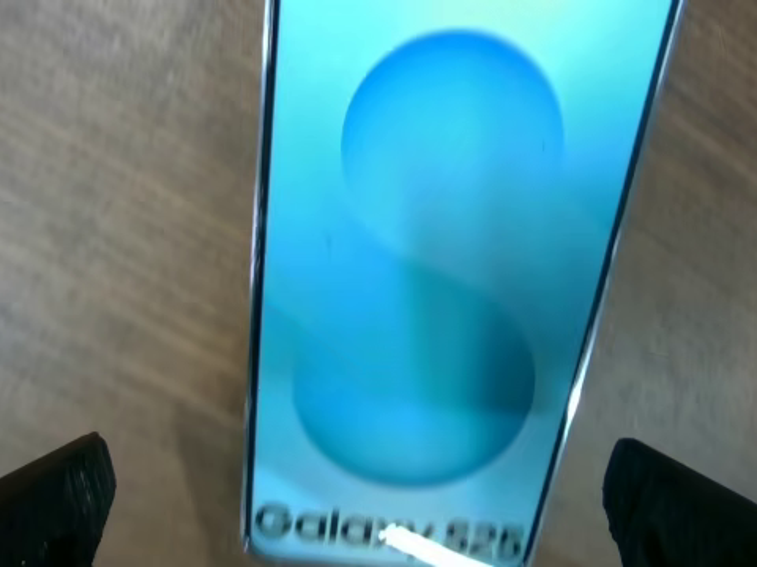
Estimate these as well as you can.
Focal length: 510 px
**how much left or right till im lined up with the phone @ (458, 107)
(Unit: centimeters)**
Estimate: 1.7 cm right.

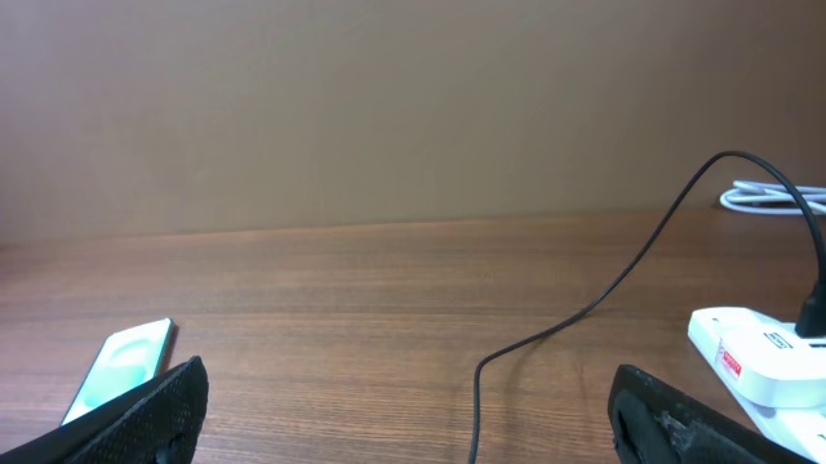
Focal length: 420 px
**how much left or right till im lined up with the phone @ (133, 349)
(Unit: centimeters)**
Estimate: 28.0 cm left.

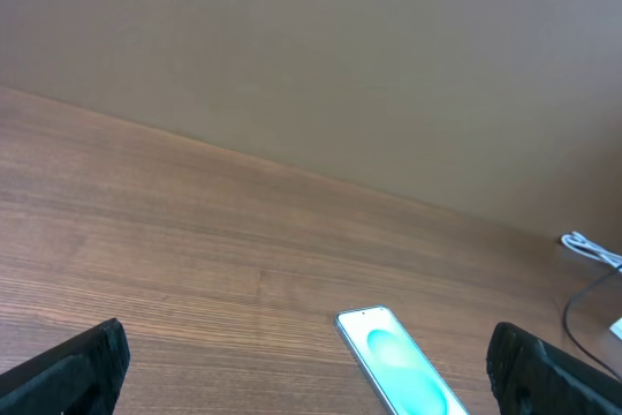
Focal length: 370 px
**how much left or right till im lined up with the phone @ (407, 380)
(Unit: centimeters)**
Estimate: 8.2 cm right.

